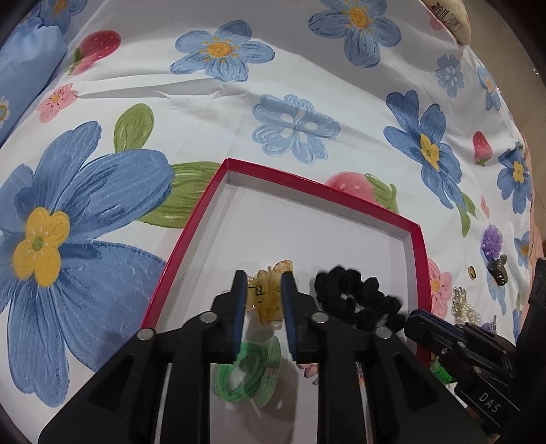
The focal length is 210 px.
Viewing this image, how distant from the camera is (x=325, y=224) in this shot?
190mm

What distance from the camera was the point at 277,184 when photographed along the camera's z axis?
18.9cm

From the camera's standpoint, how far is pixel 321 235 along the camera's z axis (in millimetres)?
182

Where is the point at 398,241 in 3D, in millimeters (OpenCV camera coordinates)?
(151, 18, 199)

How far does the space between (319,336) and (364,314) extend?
0.080m

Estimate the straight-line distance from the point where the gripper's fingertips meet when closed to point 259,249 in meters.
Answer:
0.037

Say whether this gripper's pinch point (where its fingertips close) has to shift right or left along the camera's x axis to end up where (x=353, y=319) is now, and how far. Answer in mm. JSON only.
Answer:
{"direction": "right", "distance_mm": 63}

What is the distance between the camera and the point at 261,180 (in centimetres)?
18.9

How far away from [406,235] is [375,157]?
0.114 m

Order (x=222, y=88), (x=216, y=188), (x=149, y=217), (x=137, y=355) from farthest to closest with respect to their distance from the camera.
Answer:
(x=222, y=88)
(x=216, y=188)
(x=149, y=217)
(x=137, y=355)

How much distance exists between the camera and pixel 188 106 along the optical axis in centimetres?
21.0

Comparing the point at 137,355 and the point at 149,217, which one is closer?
the point at 137,355

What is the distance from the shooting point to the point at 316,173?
8.86 inches

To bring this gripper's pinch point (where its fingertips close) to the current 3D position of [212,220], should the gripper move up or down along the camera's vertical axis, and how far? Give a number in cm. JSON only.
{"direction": "up", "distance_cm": 3.8}

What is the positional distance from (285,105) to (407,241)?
0.712 ft

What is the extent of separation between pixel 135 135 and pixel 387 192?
0.296 m

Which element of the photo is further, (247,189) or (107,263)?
(247,189)

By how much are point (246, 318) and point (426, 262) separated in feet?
0.569

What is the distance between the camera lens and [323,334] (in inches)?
2.75

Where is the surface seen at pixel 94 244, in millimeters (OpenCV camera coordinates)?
(-132, 15, 125)

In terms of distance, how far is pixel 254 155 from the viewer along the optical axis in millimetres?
219

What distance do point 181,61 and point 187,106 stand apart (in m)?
0.089

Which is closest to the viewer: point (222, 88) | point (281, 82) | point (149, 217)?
point (149, 217)

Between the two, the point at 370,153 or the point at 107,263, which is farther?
the point at 370,153

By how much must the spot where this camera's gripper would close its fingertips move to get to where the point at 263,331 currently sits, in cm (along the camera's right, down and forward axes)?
(0.0, 3.8, 0.1)

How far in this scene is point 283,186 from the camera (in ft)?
0.623

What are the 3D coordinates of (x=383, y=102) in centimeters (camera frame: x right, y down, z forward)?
(22.1, -22.5, 29.3)
